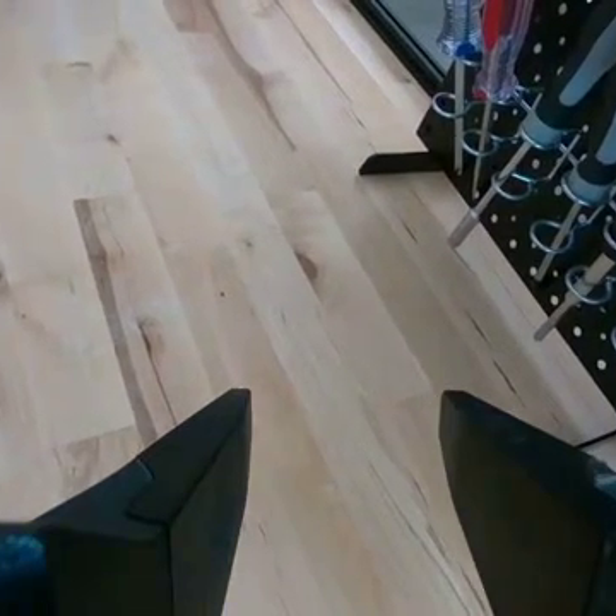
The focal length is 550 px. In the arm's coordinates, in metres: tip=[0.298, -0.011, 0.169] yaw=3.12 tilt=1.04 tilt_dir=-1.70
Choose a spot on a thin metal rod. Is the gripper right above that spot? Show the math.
Thin metal rod: pixel (469, 221)
Spot straight below the gripper: (247, 595)
Gap right in the picture ≈ 0.136 m
Gap up in the picture ≈ 0.232 m
Picture right, in the arm's axes = (cos(yaw), sin(yaw)) = (cos(3.12), sin(3.12)) = (-1.000, 0.022)
Picture up, in the arm's axes = (-sin(yaw), cos(yaw)) = (-0.022, -1.000)
Move = gap right · picture right + gap up · picture up = 0.136 · (-1.000, 0.022) + 0.232 · (-0.022, -1.000) = (-0.141, -0.229) m
Goal = tip + move = (0.298, -0.011) + (-0.141, -0.229) = (0.157, -0.240) m
Length of the move = √((-0.141)² + (-0.229)²) = 0.269 m
Lined up (within 0.02 m)? 0.269 ≥ 0.02, so no
